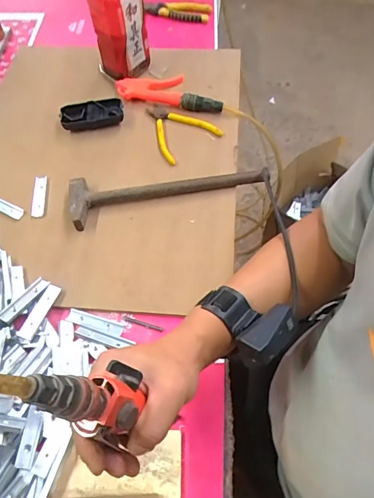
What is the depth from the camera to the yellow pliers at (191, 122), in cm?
69.5
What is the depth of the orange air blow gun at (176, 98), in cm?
73.5
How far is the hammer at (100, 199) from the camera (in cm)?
61.6
